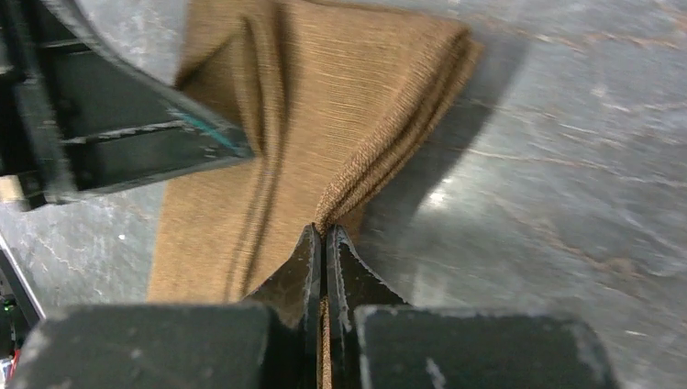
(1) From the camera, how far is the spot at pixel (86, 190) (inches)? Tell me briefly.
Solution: Roughly 6.2 inches from the viewpoint.
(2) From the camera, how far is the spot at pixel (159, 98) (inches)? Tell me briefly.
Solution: Roughly 6.7 inches from the viewpoint.
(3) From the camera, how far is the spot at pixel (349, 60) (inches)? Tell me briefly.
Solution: Roughly 6.3 inches from the viewpoint.
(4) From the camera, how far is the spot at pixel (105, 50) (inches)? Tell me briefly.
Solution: Roughly 6.1 inches from the viewpoint.
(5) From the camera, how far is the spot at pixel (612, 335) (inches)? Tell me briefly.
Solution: Roughly 4.9 inches from the viewpoint.
